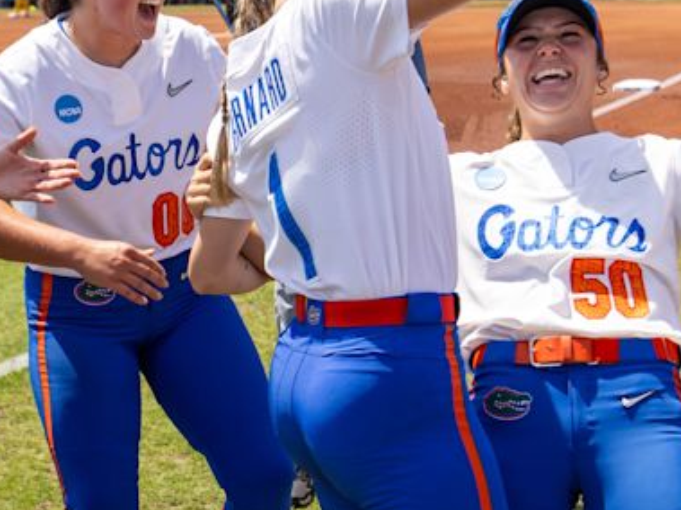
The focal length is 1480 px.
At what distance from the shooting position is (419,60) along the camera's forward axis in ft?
18.7

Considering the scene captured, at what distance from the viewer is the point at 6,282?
31.8 feet

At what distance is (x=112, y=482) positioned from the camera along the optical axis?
4.23 m

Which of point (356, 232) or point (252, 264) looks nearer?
point (356, 232)

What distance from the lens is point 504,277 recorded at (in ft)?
11.8

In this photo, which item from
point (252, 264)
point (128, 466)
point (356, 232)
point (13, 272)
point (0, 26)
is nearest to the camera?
point (356, 232)

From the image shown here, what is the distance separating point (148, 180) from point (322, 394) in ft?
5.21

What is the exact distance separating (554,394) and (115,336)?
147cm

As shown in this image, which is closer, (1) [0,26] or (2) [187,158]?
(2) [187,158]

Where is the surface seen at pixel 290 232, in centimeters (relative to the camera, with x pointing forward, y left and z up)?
(310, 11, 5)

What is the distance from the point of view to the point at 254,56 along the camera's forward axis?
3.16 metres

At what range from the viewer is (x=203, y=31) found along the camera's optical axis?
476cm

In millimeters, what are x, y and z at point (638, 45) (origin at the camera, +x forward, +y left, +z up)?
(22616, -4522, 3177)

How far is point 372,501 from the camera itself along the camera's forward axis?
301 cm

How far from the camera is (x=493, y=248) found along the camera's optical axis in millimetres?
3624

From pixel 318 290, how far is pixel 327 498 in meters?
0.48

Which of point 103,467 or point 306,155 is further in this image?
point 103,467

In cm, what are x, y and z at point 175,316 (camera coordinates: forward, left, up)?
(446, 50, -19)

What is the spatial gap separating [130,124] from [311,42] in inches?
61.5

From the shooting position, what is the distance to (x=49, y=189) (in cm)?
403

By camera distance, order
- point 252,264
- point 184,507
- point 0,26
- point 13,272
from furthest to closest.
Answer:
point 0,26 → point 13,272 → point 184,507 → point 252,264

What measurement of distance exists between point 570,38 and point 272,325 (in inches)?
189

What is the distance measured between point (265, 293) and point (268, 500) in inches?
188
